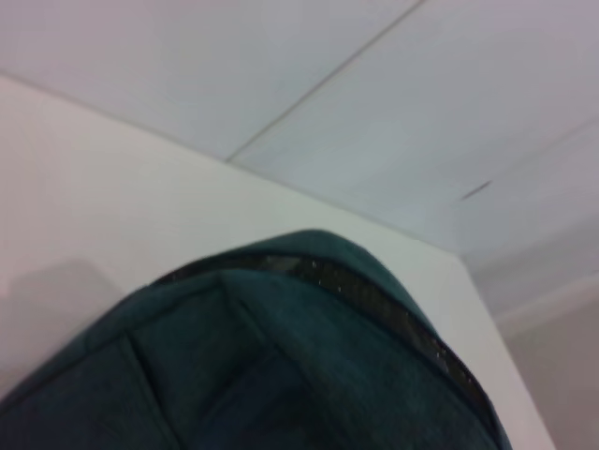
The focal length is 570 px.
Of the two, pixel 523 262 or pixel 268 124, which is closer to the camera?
pixel 268 124

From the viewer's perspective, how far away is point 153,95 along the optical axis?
470mm

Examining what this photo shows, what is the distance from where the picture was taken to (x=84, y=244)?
1.239 ft

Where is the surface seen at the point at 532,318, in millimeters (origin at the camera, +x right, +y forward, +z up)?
(619, 1493, -235)

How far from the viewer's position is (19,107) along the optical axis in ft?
1.313

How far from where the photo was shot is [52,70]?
420 mm

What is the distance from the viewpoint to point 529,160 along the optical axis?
0.757 m

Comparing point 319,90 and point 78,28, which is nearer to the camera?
point 78,28

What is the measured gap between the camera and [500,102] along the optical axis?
2.039 feet

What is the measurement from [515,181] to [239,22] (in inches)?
20.22

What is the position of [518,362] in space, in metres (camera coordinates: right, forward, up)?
(0.621, 1.585, -0.371)

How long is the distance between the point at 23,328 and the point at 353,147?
0.397 meters

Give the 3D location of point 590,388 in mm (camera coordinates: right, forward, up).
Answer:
(764, 1482, -414)

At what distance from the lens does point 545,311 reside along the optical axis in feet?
4.827

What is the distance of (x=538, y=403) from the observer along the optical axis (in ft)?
5.076

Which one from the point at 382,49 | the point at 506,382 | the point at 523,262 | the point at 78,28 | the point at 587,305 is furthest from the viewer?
the point at 587,305

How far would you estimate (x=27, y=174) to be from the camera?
0.373m

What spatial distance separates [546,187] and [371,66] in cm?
45.4

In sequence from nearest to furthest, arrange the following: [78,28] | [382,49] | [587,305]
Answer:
[78,28] < [382,49] < [587,305]

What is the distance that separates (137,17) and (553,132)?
529 millimetres

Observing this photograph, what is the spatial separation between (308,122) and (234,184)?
9.5cm

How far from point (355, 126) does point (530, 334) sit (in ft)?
3.996

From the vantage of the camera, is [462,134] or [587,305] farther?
[587,305]
